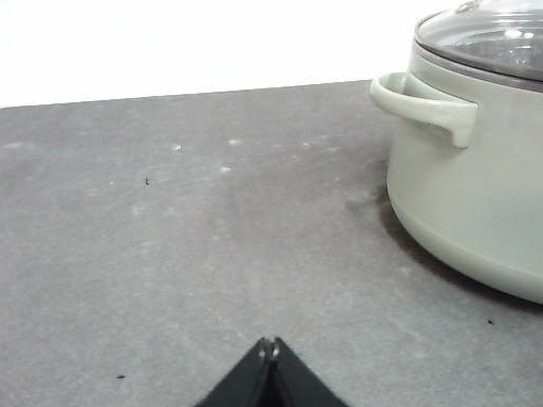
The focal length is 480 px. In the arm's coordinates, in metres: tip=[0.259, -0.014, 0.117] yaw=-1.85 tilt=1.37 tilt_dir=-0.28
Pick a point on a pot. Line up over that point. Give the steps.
Pot: at (494, 173)
Going straight down, the gripper lands: below the picture
Gap right in the picture ≈ 0.121 m
Gap up in the picture ≈ 0.145 m
Picture right, in the arm's axes = (cos(yaw), sin(yaw)) = (cos(-1.85), sin(-1.85)) = (-0.276, -0.961)
Picture up, in the arm's axes = (-sin(yaw), cos(yaw)) = (0.961, -0.276)
Move = gap right × picture right + gap up × picture up = 0.121 × (-0.276, -0.961) + 0.145 × (0.961, -0.276) = (0.106, -0.156) m
Target = tip + move = (0.259, -0.014) + (0.106, -0.156) = (0.365, -0.170) m
Distance to move = √(0.106² + (-0.156)²) = 0.189 m
Lined up before moving (within 0.02 m)? 0.189 ≥ 0.02, so no
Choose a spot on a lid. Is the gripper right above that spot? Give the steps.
Lid: at (523, 50)
Going straight down, the gripper lands: below the picture
Gap right in the picture ≈ 0.200 m
Gap up in the picture ≈ 0.307 m
Picture right, in the arm's axes = (cos(yaw), sin(yaw)) = (cos(-1.85), sin(-1.85)) = (-0.276, -0.961)
Picture up, in the arm's axes = (-sin(yaw), cos(yaw)) = (0.961, -0.276)
Move = gap right × picture right + gap up × picture up = 0.200 × (-0.276, -0.961) + 0.307 × (0.961, -0.276) = (0.240, -0.277) m
Target = tip + move = (0.259, -0.014) + (0.240, -0.277) = (0.499, -0.291) m
Distance to move = √(0.240² + (-0.277)²) = 0.367 m
Lined up (within 0.02 m)? 0.367 ≥ 0.02, so no
